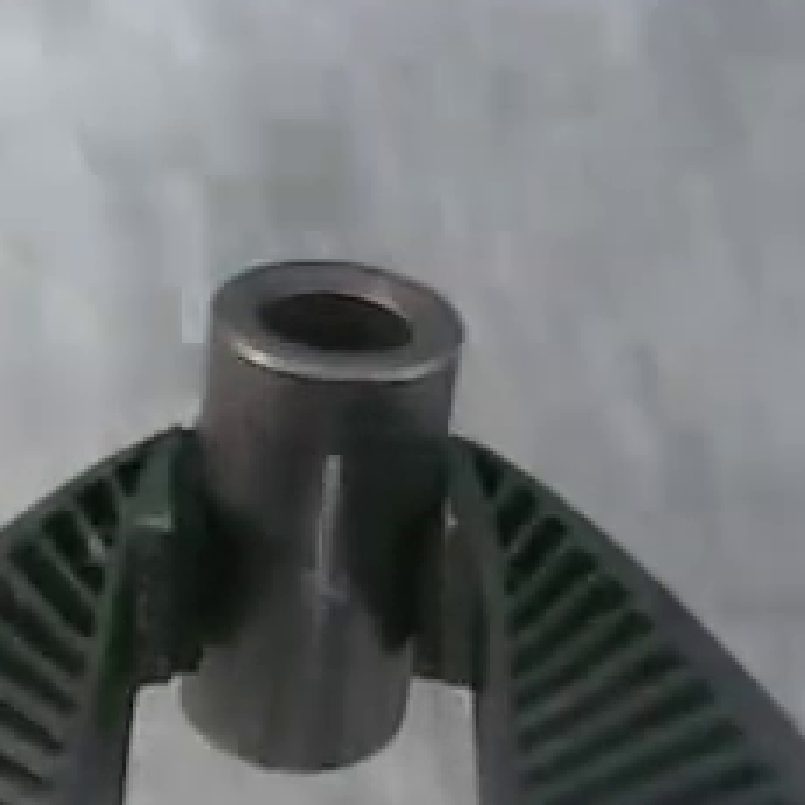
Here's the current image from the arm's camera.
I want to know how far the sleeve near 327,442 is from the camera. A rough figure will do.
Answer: 11 centimetres
